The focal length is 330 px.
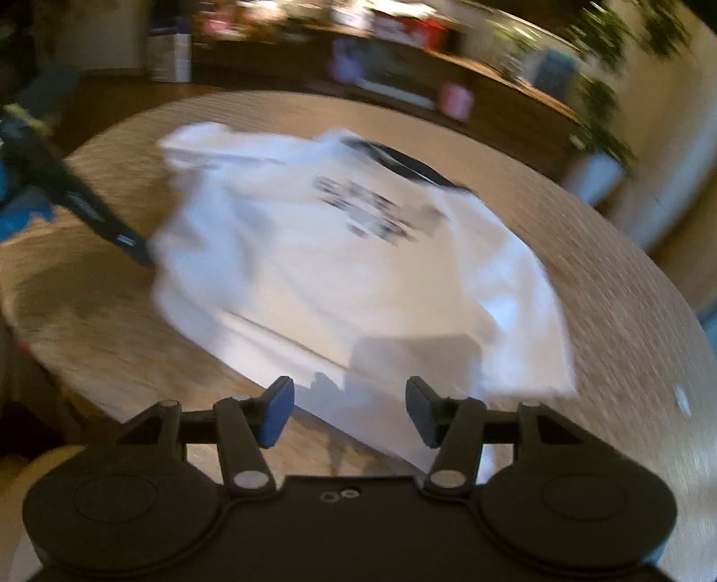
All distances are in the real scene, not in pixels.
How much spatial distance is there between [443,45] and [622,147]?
0.997 meters

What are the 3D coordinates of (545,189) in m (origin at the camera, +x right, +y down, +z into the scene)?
(0.371, -0.238, 0.553)

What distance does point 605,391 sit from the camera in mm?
311

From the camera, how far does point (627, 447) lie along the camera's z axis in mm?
272

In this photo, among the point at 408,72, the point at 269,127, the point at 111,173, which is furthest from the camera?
the point at 408,72

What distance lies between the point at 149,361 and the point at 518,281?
35.8 cm

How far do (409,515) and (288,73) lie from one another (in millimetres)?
2070

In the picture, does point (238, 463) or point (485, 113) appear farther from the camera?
point (485, 113)

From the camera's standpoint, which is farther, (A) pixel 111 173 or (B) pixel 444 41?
(B) pixel 444 41

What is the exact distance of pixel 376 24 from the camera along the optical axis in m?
1.117

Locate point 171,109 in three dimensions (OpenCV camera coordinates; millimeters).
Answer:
(-375, -403, 503)

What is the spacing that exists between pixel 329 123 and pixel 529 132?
1.168m

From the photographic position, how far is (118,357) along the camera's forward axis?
22.9cm

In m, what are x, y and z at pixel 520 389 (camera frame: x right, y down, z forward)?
(0.155, 0.077, 0.285)

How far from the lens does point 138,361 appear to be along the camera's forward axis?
23.2 cm

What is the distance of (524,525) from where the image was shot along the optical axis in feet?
0.137

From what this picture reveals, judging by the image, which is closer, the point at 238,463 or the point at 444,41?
the point at 238,463

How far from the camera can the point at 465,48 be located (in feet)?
4.166

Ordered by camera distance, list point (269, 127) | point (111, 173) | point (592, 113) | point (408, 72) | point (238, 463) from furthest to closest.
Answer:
1. point (408, 72)
2. point (592, 113)
3. point (269, 127)
4. point (111, 173)
5. point (238, 463)

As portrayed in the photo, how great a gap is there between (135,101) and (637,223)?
10.339ft

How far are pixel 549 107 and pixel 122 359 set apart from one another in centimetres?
161.8

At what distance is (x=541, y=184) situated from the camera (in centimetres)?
56.0

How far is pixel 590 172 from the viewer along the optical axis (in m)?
1.155
